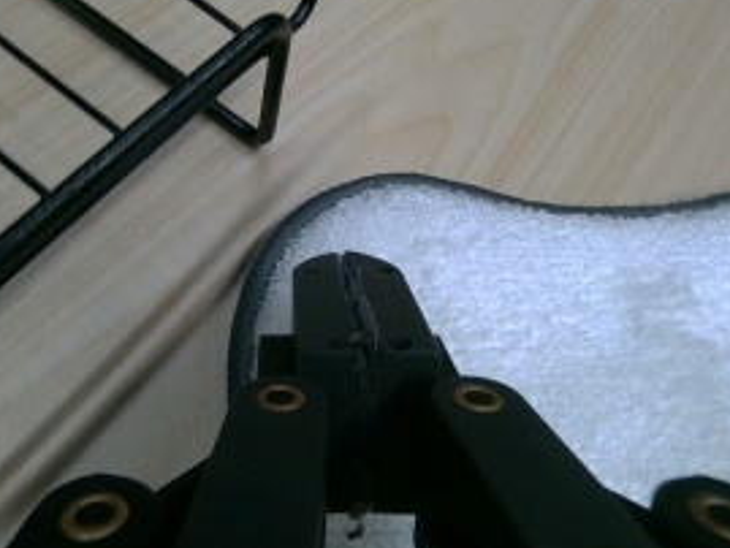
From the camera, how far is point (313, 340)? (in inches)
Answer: 3.2 inches, roughly.
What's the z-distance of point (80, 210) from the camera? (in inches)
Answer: 3.4 inches from the camera.
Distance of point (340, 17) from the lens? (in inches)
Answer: I'd say 6.8 inches.
